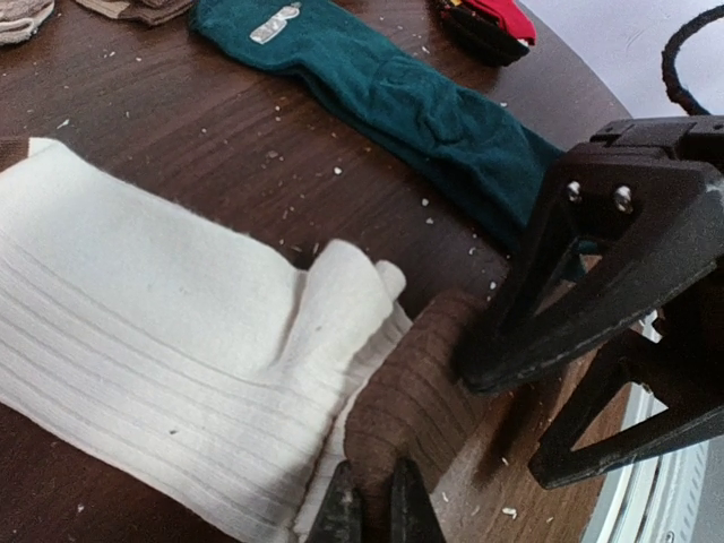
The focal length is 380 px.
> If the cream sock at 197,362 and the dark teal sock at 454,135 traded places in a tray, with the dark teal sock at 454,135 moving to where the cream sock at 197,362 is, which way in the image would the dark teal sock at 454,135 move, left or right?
left
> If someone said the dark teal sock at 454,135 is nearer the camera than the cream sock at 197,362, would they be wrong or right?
wrong
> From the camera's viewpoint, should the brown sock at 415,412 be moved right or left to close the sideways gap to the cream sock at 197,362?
left
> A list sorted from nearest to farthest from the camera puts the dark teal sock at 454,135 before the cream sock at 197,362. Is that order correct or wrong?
wrong
